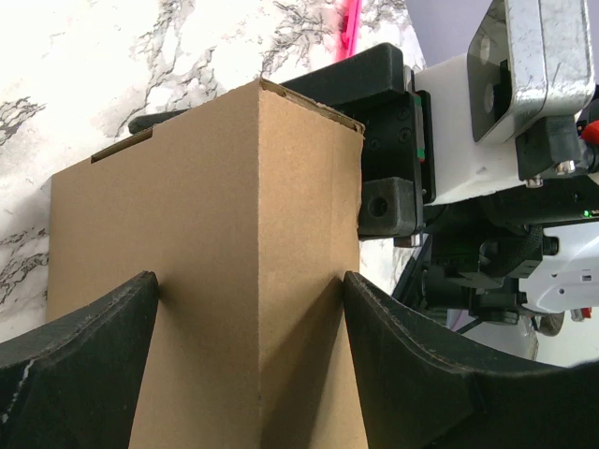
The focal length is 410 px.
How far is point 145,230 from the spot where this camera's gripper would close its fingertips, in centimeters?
4.5

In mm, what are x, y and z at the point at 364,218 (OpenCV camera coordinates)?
(25, -2, 159)

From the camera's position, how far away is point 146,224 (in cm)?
15.2

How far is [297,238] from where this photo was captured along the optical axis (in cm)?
12.6

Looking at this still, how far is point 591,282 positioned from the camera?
400mm

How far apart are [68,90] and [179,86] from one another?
3.35 inches

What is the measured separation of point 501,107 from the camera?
0.469 feet

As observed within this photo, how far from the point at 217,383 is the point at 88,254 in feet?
0.35

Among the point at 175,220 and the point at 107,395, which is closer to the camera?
the point at 107,395

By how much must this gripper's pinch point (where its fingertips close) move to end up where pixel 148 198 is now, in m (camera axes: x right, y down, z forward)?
(-0.040, -0.030, 0.004)

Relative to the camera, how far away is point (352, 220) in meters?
0.15

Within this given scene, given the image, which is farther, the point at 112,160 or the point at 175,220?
the point at 112,160

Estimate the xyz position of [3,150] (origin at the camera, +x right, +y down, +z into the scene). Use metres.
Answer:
(-0.168, -0.042, 0.217)

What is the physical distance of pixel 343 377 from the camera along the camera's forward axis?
0.14m

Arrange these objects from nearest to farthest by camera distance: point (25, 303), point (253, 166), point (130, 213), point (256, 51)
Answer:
point (253, 166)
point (130, 213)
point (25, 303)
point (256, 51)

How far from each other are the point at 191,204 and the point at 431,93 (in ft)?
0.37

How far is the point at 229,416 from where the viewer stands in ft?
0.38

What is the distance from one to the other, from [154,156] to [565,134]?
5.40 inches

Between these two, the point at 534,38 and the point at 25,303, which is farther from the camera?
the point at 25,303

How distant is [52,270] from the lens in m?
0.22

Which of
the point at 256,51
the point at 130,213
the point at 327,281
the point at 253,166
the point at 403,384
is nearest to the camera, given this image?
the point at 403,384

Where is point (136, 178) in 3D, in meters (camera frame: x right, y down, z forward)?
(-0.066, -0.019, 0.159)

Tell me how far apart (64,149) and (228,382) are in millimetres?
200

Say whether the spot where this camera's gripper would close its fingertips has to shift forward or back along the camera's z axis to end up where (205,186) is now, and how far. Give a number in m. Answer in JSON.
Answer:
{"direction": "back", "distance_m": 0.019}

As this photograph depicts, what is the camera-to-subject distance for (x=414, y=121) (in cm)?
16.6

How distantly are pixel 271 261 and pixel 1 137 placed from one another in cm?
19.8

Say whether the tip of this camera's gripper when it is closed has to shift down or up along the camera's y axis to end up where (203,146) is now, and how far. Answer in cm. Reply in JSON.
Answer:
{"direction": "up", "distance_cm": 4.6}
